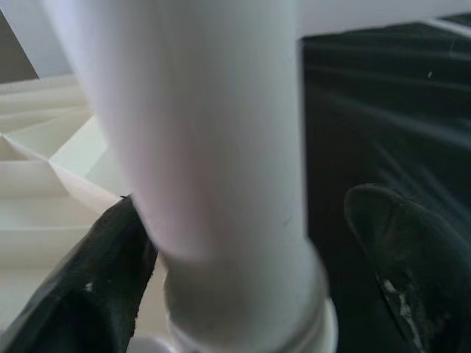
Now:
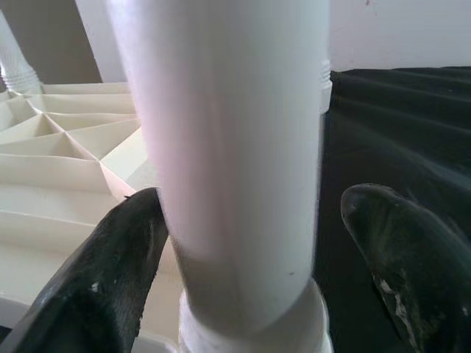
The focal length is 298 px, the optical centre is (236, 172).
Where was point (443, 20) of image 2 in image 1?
out of view
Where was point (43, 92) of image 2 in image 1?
out of view
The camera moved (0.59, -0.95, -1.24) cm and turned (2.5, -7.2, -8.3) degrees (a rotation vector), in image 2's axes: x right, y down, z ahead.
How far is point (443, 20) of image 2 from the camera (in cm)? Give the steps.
Match in image 1: out of view, so can't triangulate
Estimated depth: about 43.9 cm
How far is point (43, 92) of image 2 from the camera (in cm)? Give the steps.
Match in image 1: out of view, so can't triangulate
Estimated depth: about 44.5 cm
